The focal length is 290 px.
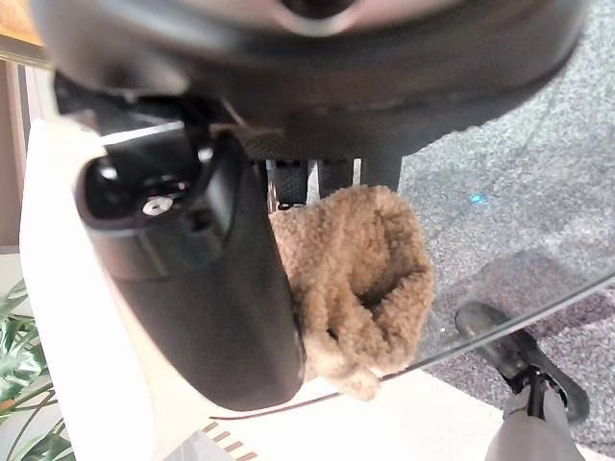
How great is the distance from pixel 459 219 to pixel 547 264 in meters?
0.145

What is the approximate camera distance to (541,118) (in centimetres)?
44.7

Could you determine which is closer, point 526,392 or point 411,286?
point 411,286

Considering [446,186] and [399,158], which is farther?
[446,186]

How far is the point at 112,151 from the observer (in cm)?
5.3

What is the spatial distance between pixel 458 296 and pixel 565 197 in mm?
223

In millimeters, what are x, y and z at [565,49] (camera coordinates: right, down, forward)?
(42, -30, 46)

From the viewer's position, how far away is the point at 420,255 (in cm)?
8.3

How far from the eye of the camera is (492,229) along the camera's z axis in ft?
1.633

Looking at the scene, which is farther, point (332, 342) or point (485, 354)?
point (485, 354)

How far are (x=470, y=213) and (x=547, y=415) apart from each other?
0.309m

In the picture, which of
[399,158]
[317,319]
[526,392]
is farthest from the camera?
[526,392]

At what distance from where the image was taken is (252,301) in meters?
0.065

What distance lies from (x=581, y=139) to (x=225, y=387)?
573 millimetres

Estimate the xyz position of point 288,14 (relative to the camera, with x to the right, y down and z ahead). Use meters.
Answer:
(-0.002, -0.030, 0.040)

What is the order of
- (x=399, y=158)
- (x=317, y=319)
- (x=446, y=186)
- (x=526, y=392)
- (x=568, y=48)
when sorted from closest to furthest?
(x=568, y=48) → (x=317, y=319) → (x=399, y=158) → (x=526, y=392) → (x=446, y=186)

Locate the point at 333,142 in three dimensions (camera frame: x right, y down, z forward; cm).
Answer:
(0.6, -2.0, 6.2)

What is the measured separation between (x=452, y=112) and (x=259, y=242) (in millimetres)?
46

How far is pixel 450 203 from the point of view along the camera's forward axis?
53.3 cm

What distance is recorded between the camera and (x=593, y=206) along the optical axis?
1.388 ft

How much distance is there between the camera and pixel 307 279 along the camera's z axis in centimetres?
7.4

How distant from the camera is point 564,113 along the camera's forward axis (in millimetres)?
429

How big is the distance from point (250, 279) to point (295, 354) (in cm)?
2.8
